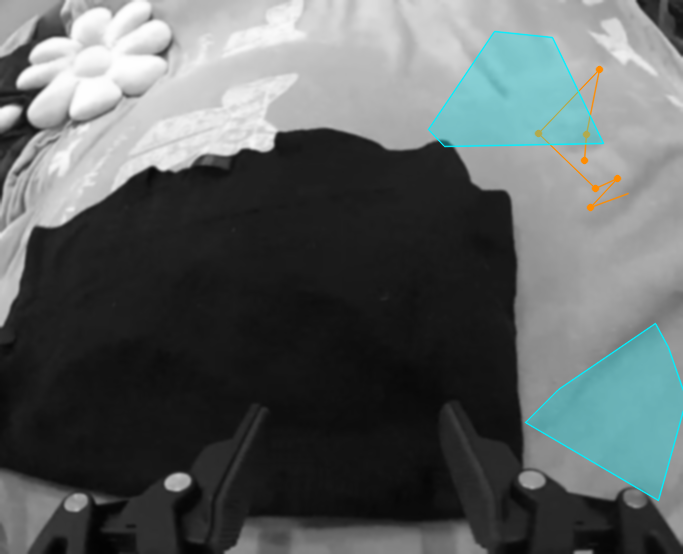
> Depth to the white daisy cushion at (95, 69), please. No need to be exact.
784 mm
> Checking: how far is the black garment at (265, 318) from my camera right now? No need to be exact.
199 mm
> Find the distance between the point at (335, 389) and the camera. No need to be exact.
170 mm
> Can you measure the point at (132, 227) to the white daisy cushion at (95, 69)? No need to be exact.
951 mm
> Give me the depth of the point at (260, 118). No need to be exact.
372 mm
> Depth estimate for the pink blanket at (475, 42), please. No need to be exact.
437 mm
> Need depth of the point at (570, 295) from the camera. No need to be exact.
202 mm
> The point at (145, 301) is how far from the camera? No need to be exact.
217 mm
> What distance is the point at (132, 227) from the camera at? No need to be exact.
272 mm
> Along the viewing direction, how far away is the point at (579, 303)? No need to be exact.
197 mm
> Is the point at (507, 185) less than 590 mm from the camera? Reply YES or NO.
YES
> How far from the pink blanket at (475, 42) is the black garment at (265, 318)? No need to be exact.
497 mm
